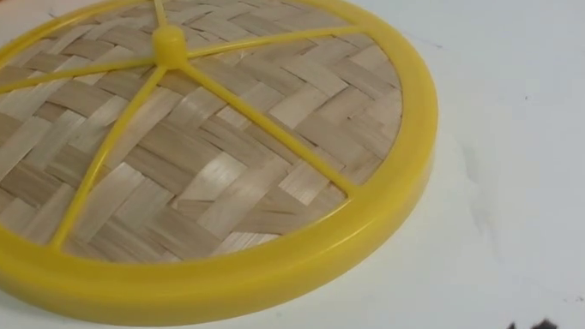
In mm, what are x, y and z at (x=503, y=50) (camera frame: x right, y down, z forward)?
(102, -55, 396)

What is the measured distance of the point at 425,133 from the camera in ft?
1.042

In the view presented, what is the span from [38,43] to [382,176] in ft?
0.648

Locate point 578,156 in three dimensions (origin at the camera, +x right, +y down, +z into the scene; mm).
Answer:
(117, -3, 335)

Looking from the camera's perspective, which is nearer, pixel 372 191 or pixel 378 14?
pixel 372 191

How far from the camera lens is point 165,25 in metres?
0.366

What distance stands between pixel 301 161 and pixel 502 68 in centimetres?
13.7

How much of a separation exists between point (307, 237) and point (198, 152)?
0.057 metres

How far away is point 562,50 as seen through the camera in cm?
39.3

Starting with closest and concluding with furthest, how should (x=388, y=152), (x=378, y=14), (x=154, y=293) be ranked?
(x=154, y=293)
(x=388, y=152)
(x=378, y=14)

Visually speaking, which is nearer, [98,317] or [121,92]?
[98,317]

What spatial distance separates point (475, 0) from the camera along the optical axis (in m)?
0.434

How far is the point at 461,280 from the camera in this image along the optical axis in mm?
286

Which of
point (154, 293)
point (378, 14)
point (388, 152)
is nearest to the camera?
point (154, 293)

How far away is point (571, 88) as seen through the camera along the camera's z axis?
37.0cm

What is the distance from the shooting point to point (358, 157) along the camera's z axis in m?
0.304

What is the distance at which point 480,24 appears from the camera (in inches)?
16.36

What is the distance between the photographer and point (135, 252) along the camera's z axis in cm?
27.3

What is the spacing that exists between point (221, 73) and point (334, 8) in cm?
9.0

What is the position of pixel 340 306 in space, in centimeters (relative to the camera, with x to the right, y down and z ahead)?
(1.7, 5.1, 27.9)

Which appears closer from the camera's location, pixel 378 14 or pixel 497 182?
pixel 497 182

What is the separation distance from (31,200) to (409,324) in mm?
150

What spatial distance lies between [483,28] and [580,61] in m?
0.051
